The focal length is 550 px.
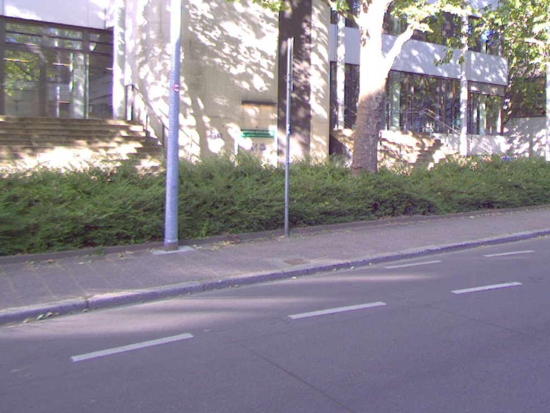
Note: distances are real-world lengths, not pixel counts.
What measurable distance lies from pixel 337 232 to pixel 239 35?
32.7 feet

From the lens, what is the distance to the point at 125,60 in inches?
714

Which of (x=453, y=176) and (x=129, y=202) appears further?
(x=453, y=176)

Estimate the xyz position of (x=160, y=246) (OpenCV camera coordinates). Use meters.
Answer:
(-1.62, 0.54, 8.45)

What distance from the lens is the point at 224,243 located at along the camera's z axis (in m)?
8.76

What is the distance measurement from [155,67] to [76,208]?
31.4 feet

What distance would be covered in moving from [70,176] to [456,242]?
625 cm

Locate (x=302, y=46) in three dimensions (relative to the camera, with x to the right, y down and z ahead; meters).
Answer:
(0.96, -5.34, 18.90)

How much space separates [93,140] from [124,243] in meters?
7.69

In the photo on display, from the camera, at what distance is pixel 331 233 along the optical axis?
31.3ft

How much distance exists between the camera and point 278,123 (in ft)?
61.4

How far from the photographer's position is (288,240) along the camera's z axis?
8.96 m

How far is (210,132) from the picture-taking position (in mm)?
17426

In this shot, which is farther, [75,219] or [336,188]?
[336,188]

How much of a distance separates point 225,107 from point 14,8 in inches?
299

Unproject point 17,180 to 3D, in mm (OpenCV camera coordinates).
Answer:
(-3707, -391, 8761)

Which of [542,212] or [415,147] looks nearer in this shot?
[542,212]

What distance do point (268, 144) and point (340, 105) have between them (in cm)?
412

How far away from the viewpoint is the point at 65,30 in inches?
858

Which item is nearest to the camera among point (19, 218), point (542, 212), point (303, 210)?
point (19, 218)

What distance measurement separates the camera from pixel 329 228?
33.0 feet

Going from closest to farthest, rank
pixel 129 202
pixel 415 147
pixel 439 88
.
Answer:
pixel 129 202 → pixel 415 147 → pixel 439 88

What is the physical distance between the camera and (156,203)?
8.97 m
